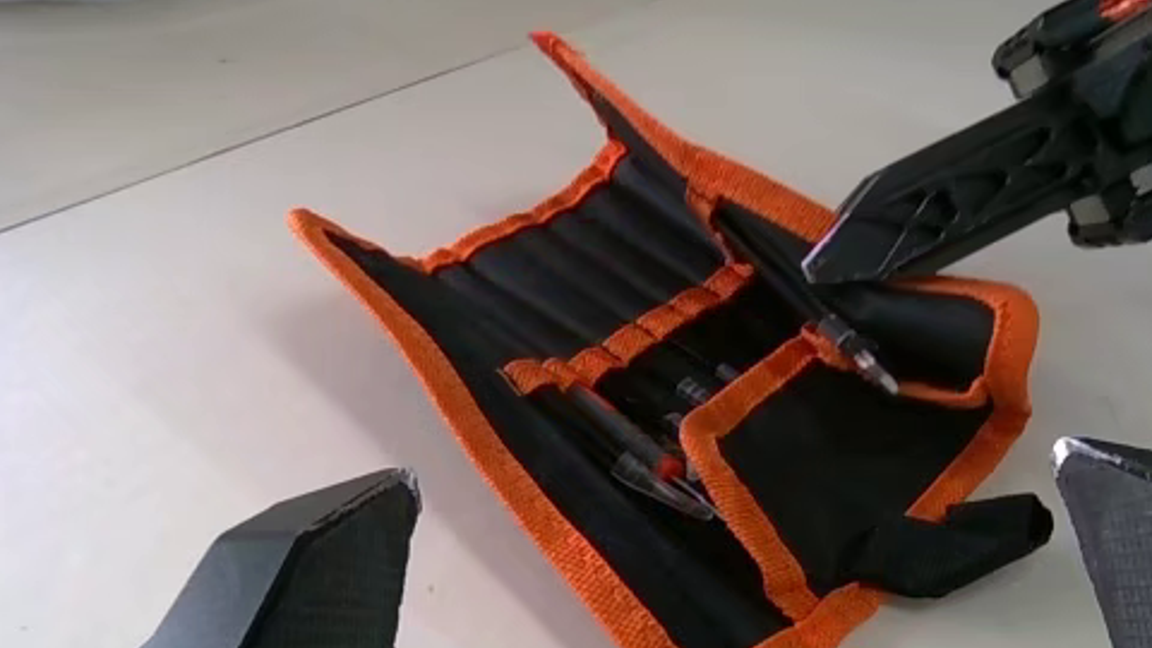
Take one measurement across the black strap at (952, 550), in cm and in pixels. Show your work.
True size ≈ 1.7 cm
Edge pixels: (945, 518), (961, 586)
Apparent size = √((961 - 945)² + (586 - 518)²) = 70 px
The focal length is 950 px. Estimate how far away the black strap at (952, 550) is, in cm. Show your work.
Depth = focal length · true size / apparent size = 950 · 1.7 / 70 = 23.1 cm
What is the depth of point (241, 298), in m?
0.27
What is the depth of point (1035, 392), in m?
0.28
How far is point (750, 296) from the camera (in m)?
0.29
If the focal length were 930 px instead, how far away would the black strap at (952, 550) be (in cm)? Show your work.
Depth = focal length · true size / apparent size = 930 · 1.7 / 70 = 22.6 cm
